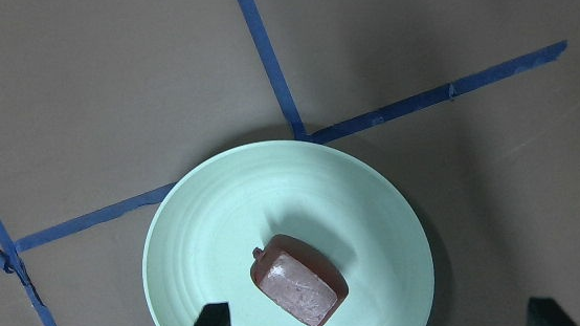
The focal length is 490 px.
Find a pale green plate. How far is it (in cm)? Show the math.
Pixel: (208, 233)
Edge pixels: (142, 265), (432, 265)
Span in pixels = 432 - 142 = 290 px
Physical span ≈ 19.7 cm
Distance = focal length * physical span / span in pixels = 490 * 19.7 / 290 = 33.3 cm
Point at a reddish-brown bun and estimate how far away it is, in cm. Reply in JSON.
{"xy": [300, 282], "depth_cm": 30.6}
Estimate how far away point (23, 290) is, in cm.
37.2
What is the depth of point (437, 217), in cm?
34.3
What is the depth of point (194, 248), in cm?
34.7
